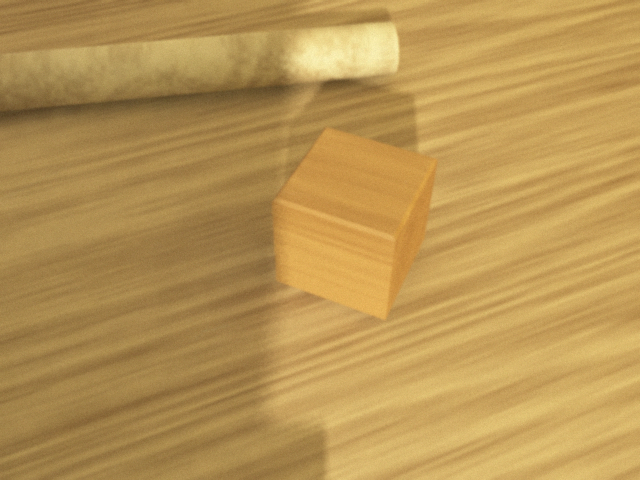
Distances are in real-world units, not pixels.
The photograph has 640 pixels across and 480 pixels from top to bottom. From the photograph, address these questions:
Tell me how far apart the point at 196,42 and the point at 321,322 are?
0.151 meters

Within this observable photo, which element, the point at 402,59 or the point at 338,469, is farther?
the point at 402,59

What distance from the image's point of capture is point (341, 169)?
0.777 ft

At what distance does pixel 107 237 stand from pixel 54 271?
0.077 feet

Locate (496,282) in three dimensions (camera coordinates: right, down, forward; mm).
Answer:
(65, 16, 259)

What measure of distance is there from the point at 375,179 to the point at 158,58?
136 mm

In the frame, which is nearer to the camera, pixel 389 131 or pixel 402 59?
pixel 389 131

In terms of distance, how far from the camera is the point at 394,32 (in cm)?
32.9

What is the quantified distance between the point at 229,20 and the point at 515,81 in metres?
0.155

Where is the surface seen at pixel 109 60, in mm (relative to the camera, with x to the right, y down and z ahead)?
(-93, -80, 313)

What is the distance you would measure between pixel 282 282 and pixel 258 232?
0.028 m

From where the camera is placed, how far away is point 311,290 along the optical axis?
25.2 cm

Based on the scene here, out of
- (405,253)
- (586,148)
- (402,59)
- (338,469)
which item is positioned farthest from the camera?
(402,59)

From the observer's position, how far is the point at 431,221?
280mm

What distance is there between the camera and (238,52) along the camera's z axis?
12.57 inches

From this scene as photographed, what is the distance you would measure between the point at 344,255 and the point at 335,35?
138 millimetres

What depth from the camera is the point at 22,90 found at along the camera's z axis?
31.0 cm

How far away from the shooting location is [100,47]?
317 millimetres

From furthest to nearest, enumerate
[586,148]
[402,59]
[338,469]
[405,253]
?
[402,59] → [586,148] → [405,253] → [338,469]

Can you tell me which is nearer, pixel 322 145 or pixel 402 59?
pixel 322 145

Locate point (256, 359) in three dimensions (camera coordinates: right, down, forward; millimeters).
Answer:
(-21, 40, 235)

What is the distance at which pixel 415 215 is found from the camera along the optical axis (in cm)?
23.6

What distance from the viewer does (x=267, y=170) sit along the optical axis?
0.983 ft
